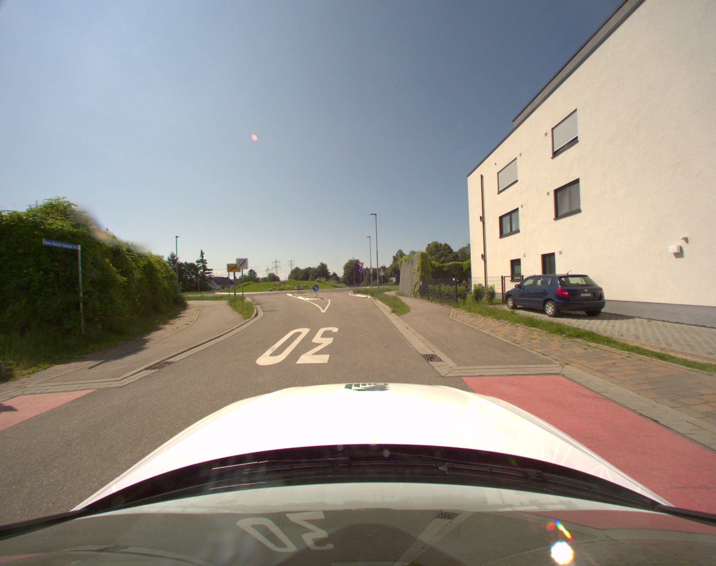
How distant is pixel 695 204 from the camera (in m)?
7.24

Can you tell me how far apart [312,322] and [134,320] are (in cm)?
710

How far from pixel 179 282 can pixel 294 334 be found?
21.3 m

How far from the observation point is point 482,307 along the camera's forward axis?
1176 cm

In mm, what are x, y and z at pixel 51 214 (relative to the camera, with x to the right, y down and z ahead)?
(-9240, -1972, 7938)

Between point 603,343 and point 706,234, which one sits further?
point 706,234

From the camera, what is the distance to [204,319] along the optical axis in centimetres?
1354

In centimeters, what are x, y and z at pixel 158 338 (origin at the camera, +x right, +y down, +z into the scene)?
(-679, 185, 888)

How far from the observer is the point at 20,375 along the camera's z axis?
525 cm

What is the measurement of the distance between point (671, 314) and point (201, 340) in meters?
13.9

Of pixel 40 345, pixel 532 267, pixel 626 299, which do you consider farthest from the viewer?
pixel 532 267

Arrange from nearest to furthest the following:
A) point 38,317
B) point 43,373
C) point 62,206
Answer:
point 43,373 < point 38,317 < point 62,206

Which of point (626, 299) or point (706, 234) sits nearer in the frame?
point (706, 234)

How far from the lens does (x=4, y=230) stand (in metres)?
7.15

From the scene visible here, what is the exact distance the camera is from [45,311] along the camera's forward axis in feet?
24.1

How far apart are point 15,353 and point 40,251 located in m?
3.15

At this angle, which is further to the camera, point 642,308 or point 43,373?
point 642,308

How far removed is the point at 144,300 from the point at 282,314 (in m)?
7.88

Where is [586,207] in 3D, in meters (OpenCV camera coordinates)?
(8.91, -2.92, 10.68)

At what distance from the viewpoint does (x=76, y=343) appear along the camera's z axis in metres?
7.17

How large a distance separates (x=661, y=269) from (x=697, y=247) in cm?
105

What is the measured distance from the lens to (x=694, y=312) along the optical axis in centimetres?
735

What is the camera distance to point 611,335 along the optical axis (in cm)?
644
